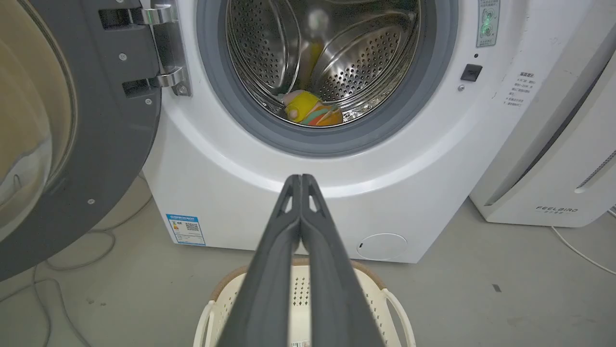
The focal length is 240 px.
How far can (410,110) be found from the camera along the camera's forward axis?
1.174 feet

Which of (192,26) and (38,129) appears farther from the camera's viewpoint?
(192,26)

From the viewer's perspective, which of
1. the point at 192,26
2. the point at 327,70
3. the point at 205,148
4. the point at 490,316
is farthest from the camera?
the point at 327,70

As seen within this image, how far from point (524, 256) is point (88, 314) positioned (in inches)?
43.67

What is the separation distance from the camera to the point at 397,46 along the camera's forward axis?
25.80 inches

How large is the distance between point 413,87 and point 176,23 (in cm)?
33.8

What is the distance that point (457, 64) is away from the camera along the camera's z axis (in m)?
0.318

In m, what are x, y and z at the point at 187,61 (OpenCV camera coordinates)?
(-0.166, -0.149, 0.332)

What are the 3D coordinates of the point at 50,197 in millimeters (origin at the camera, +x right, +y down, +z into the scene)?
(-302, 36, 269)

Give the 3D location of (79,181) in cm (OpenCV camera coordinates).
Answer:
(-28.0, 1.8, 28.5)

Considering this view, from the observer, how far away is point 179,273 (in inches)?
21.51

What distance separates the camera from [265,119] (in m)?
0.428

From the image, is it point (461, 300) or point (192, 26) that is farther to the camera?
point (461, 300)

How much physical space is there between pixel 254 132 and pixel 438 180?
13.07 inches

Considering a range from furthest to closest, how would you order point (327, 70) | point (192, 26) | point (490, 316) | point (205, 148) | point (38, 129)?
point (327, 70)
point (490, 316)
point (205, 148)
point (192, 26)
point (38, 129)

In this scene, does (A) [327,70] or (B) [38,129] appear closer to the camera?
(B) [38,129]

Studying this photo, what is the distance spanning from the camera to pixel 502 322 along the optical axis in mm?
517

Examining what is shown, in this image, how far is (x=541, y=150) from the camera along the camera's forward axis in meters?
0.596

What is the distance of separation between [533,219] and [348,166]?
739 millimetres

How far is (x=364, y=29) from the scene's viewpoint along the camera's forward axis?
25.68 inches

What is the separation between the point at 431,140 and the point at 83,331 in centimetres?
74.4

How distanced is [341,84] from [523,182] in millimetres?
591

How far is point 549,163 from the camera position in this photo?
1.887 feet
